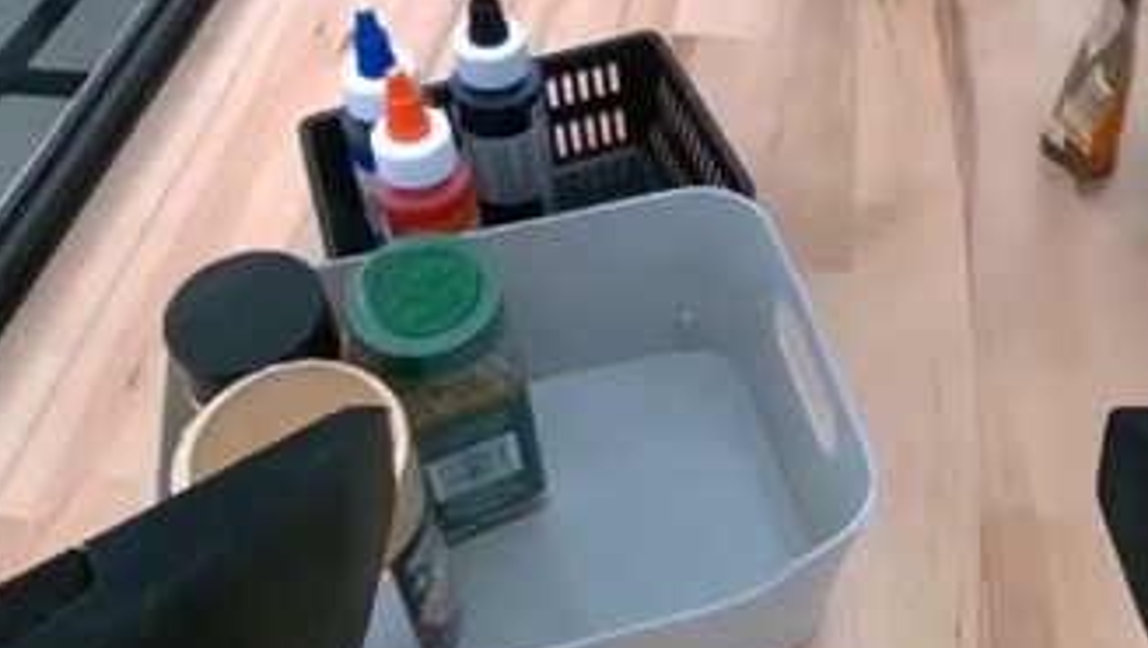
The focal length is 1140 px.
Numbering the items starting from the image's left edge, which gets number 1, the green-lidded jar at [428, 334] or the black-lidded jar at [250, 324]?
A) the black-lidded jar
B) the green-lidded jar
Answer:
A)
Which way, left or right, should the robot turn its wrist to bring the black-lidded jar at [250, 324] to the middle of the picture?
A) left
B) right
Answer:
A)
